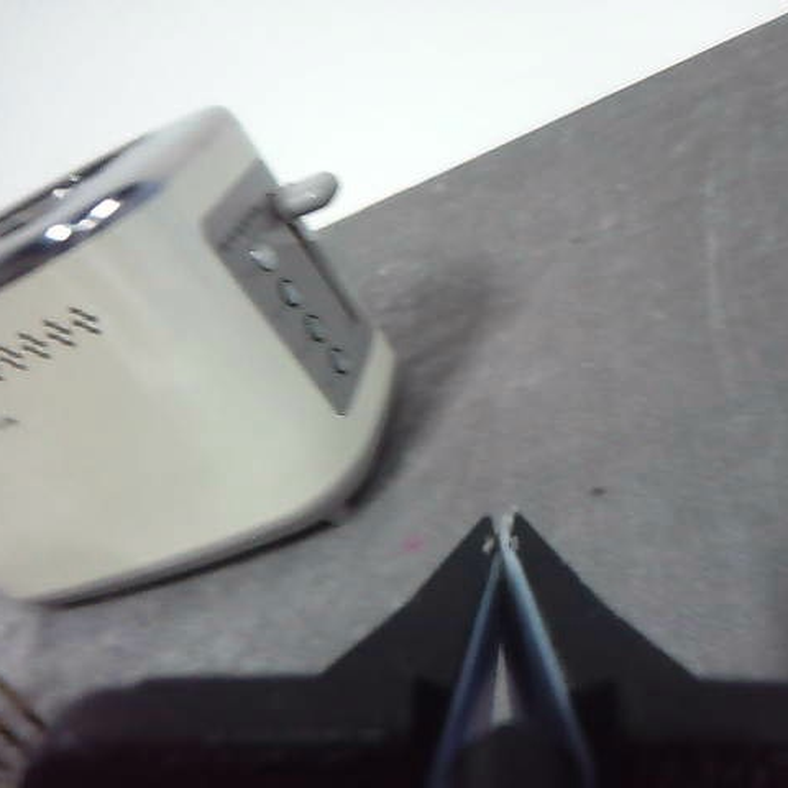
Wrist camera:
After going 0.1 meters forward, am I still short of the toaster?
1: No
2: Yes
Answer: 2
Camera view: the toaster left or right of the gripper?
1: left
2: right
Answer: 1
